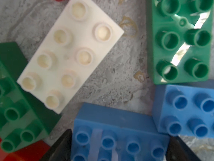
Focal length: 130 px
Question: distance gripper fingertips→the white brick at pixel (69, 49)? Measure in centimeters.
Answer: Approx. 6.9 centimetres.

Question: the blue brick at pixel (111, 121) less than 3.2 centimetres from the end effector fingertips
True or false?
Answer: True.

